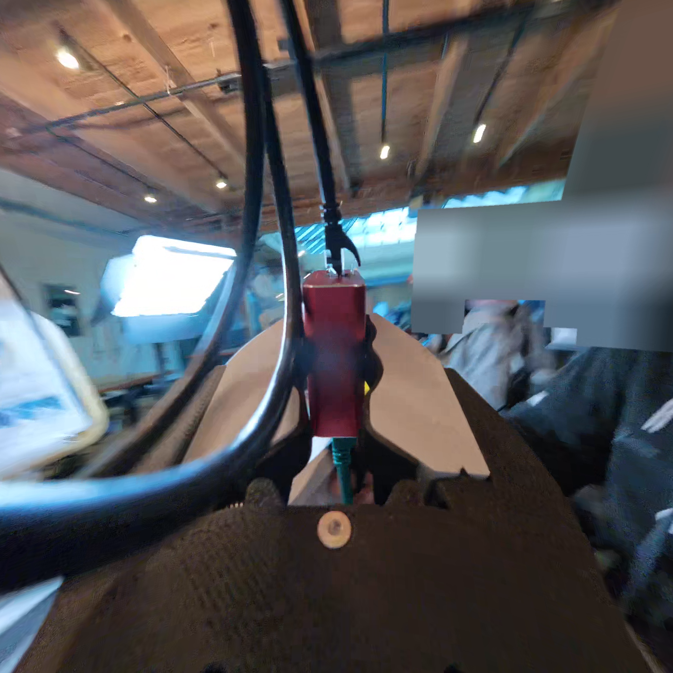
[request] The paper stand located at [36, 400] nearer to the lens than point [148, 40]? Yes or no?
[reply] Yes
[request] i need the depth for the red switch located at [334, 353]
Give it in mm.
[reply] 111 mm
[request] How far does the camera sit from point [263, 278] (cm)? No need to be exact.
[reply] 279 cm
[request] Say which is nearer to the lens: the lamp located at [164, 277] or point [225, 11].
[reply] The lamp located at [164, 277]
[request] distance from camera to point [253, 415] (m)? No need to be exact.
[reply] 0.08 m
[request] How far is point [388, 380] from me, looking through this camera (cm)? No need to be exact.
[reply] 9 cm
